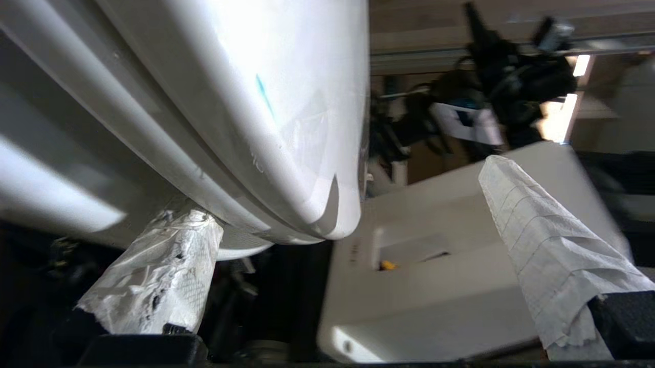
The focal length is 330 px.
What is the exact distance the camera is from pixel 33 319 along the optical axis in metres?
0.296
